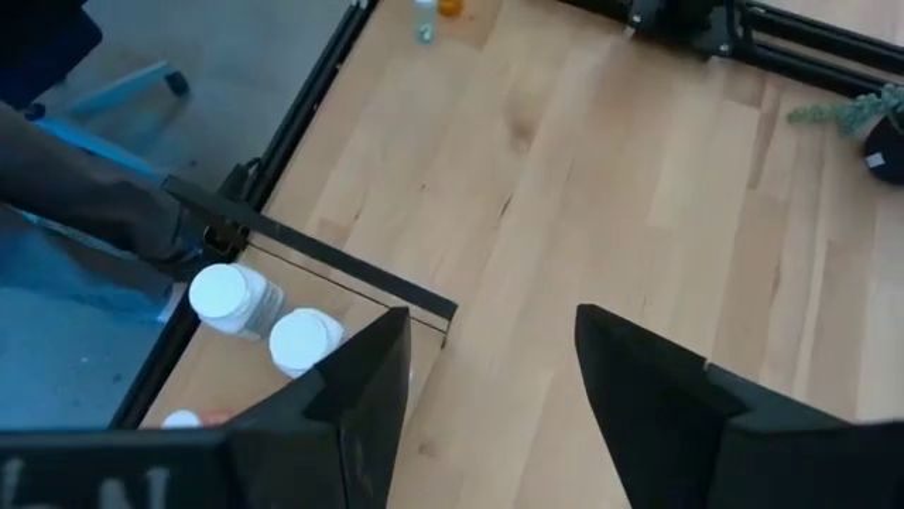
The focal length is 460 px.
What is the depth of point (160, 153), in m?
1.376
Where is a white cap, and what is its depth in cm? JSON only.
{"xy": [218, 290], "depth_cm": 32.1}
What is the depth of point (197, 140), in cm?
139.4
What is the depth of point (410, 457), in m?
0.412
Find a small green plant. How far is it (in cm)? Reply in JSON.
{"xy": [873, 105], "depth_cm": 49.7}
